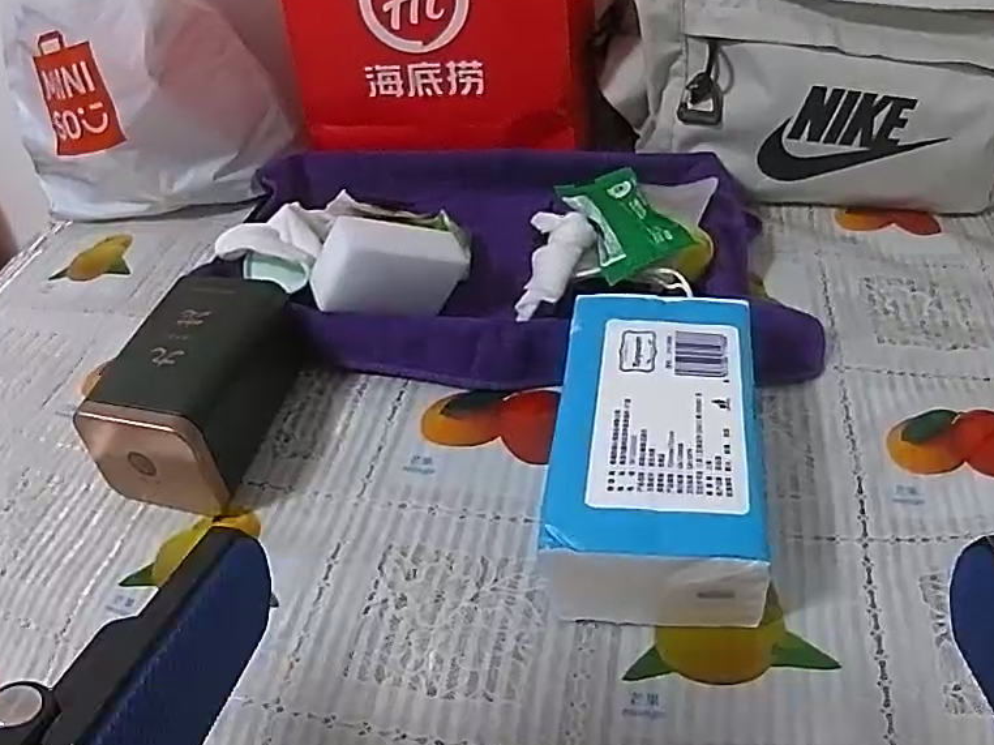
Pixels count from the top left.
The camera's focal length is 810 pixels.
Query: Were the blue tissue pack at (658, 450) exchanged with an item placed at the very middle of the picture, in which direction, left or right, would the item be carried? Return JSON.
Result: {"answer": "right"}
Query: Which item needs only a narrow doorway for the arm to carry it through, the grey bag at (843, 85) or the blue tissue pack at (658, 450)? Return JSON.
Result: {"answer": "the blue tissue pack"}
